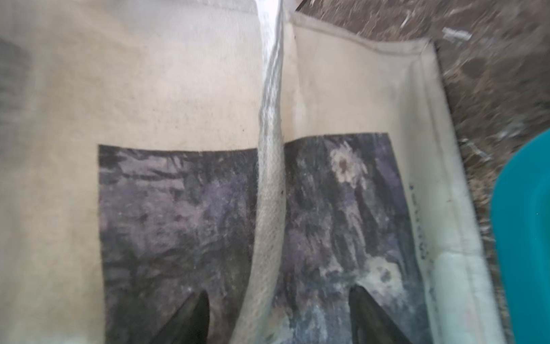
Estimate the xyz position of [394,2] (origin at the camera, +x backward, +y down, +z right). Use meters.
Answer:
(-0.242, -0.173, 0.131)

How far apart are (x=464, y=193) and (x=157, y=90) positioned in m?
0.227

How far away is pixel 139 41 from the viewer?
11.0 centimetres

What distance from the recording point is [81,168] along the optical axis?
3.53 inches

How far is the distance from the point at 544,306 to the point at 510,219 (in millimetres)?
28

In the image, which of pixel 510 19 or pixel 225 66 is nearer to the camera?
pixel 225 66

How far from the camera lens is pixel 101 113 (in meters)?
0.096

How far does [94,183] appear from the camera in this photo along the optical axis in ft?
0.296

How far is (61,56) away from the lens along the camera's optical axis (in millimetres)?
93

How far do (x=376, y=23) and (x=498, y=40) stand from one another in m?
0.126

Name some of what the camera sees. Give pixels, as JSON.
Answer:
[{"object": "handle strap", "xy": [272, 178]}]

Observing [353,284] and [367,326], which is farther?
[353,284]

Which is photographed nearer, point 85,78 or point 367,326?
point 367,326

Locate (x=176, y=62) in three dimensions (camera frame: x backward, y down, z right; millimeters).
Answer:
(-116, -52, -50)

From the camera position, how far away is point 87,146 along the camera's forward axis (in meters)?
0.092

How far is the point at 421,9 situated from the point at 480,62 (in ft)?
0.267

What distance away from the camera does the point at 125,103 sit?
0.331 feet

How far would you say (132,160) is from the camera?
0.098m
